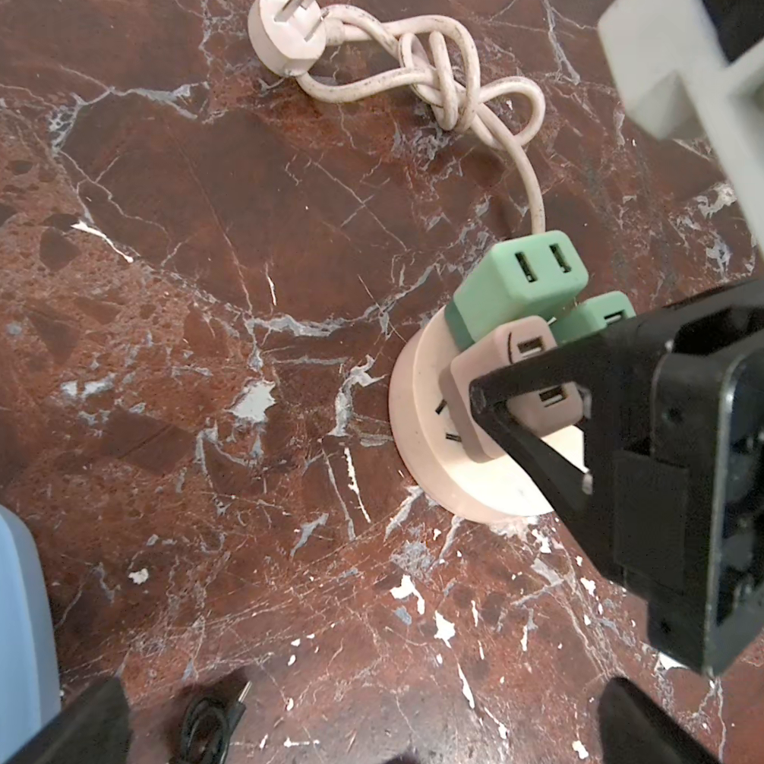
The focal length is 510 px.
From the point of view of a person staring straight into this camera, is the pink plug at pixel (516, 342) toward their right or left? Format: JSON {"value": "left"}
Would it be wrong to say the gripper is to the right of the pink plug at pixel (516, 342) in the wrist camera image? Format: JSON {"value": "yes"}
